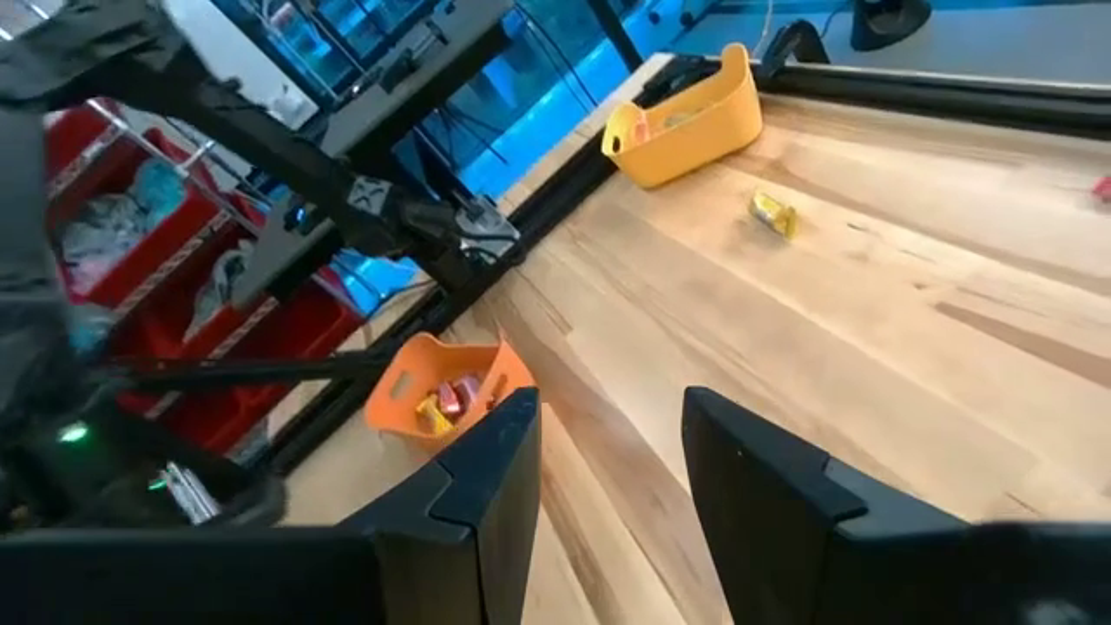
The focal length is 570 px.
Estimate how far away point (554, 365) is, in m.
0.50
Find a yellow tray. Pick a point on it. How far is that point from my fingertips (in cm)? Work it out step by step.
Where the fingertips would meet: pixel (622, 410), depth: about 10.9 cm
Yellow tray: pixel (665, 139), depth: about 53.4 cm
Forward = object depth - fingertip depth = 53.4 - 10.9 = 42.5 cm
Right of the fingertips: about 8.2 cm
Down from the fingertips: about -18.3 cm
Straight-line distance = sqrt(forward^2 + right^2 + down^2) = sqrt(42.5^2 + 8.2^2 + (-18.3)^2) = 47.0 cm
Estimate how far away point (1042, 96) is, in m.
0.36
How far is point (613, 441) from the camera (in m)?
0.41
